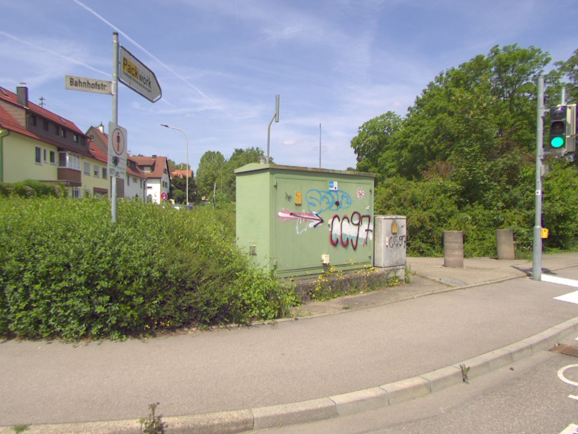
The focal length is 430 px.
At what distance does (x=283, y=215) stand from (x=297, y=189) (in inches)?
19.8

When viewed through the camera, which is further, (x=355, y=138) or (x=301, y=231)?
(x=355, y=138)

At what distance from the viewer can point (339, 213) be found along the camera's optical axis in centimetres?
790

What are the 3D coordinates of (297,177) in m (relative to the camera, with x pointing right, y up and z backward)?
(0.12, 0.62, -7.20)

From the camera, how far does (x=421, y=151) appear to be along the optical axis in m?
46.8

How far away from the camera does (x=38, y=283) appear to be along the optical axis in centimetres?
430

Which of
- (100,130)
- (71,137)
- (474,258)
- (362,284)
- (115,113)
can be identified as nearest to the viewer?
(115,113)

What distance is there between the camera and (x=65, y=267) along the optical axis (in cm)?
433

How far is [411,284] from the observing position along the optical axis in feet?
29.4

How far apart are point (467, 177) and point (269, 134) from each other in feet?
42.8

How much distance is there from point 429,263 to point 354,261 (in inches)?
240

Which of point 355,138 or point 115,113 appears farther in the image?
point 355,138

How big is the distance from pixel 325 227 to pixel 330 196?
0.55 m

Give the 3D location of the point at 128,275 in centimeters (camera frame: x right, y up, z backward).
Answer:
(-172, -60, -448)

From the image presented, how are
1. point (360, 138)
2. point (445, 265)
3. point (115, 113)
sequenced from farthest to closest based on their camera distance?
point (360, 138), point (445, 265), point (115, 113)

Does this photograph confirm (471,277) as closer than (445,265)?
Yes

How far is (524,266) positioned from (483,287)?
13.3 feet

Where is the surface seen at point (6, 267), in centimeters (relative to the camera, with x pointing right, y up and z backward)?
(-286, -49, -410)

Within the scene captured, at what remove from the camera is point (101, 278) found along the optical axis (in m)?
4.37

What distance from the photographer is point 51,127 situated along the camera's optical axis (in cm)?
3466

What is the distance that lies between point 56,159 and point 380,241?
34.7 meters

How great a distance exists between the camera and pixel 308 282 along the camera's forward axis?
714 centimetres

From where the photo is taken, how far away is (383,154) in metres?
60.0
